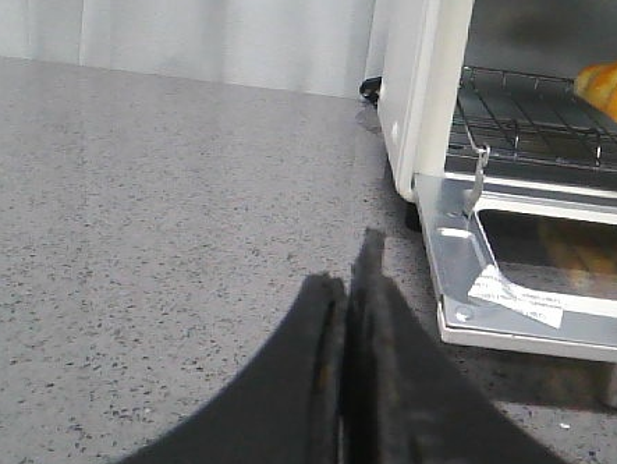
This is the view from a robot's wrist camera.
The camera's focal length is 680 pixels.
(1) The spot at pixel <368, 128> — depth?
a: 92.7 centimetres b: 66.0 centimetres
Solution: b
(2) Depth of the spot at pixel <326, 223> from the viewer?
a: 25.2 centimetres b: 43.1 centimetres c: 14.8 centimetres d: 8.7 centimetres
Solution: b
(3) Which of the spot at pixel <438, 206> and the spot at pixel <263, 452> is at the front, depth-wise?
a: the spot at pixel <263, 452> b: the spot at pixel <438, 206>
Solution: a
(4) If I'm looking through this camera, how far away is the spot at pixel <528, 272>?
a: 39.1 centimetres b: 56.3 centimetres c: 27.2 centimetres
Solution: a
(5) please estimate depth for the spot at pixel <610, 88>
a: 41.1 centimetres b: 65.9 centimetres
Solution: a
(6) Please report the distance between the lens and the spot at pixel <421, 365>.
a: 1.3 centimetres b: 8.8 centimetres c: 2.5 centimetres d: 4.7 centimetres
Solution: b
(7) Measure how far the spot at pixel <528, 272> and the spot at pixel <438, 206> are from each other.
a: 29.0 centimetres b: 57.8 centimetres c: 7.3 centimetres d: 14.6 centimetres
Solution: c
